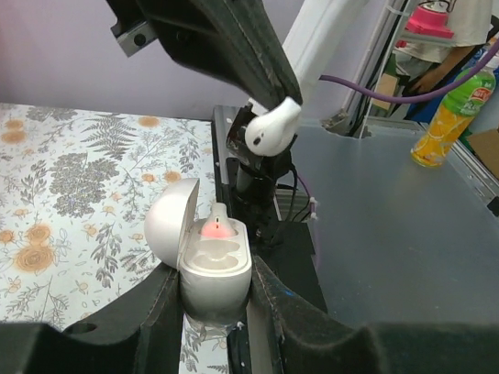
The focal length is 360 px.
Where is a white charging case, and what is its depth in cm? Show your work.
Location: (213, 265)
Edges: (169, 186), (241, 314)
Span in the image = √((241 − 169)² + (314 − 186)²) = 147 px
Real span ≈ 4.9 cm
Depth = focal length × real span ÷ span in the image = 360 × 4.9 ÷ 147 = 12.0 cm
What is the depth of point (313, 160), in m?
0.694
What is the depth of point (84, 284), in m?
0.428
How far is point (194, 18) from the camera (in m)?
0.140
